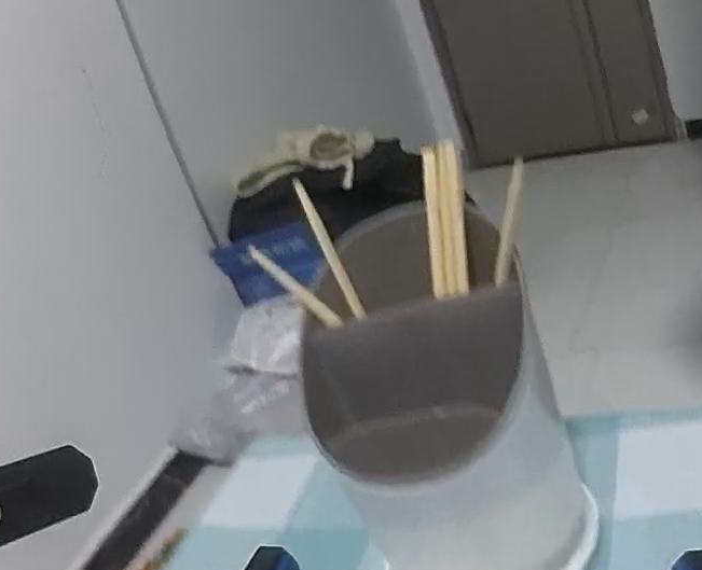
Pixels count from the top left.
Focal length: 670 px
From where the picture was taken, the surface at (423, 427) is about 10.8 inches away.
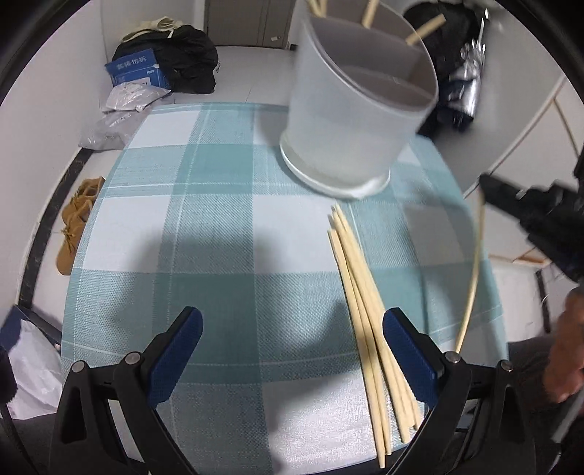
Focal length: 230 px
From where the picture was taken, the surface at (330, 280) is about 6.4 inches away.
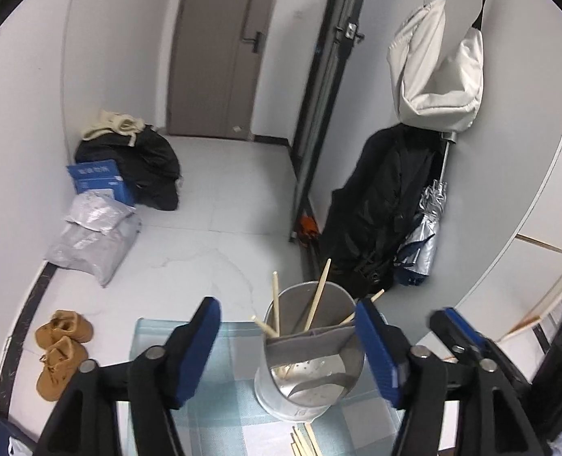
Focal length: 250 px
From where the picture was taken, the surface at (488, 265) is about 12.8 inches away.
